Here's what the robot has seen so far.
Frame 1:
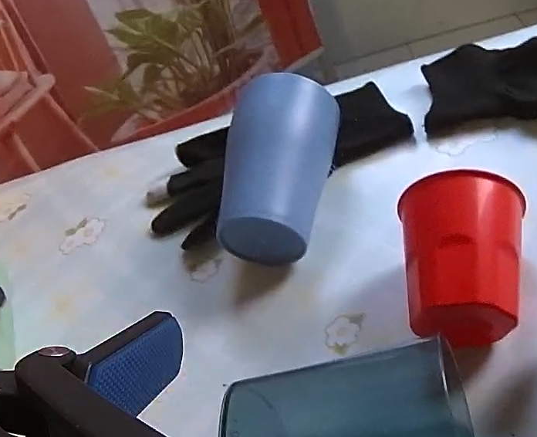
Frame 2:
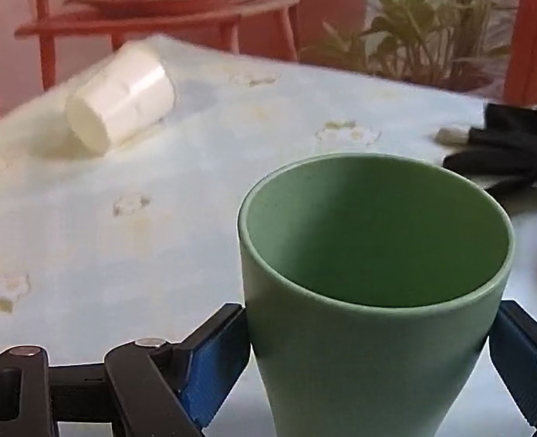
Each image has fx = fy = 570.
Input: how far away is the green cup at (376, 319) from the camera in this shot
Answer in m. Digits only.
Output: 0.099
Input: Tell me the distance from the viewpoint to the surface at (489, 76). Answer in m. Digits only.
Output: 0.981
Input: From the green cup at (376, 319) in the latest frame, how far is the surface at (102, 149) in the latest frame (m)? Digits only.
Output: 0.338
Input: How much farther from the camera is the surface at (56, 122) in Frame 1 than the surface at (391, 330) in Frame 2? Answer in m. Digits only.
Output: 0.833
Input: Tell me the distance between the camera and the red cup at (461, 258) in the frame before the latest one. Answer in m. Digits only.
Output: 0.235
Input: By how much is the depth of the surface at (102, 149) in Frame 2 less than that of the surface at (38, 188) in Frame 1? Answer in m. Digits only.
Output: 0.140
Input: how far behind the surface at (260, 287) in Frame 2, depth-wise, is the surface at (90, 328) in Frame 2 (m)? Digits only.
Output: 0.159
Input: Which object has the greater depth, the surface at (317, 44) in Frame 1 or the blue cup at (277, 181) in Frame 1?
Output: surface at (317, 44) in Frame 1
